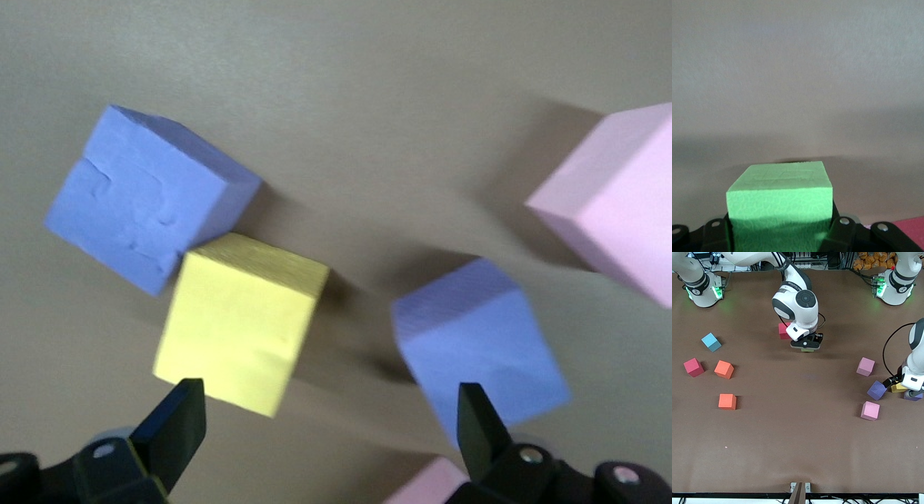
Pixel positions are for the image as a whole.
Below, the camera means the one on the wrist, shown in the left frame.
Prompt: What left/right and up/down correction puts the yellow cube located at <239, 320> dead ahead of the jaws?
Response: 4.3 centimetres to the left, 2.5 centimetres up

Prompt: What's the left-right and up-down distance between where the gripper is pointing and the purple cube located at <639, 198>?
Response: 12.5 centimetres to the right, 7.9 centimetres up

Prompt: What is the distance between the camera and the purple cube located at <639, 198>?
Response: approx. 17.5 centimetres

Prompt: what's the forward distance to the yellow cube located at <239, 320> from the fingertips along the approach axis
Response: approx. 2.8 centimetres

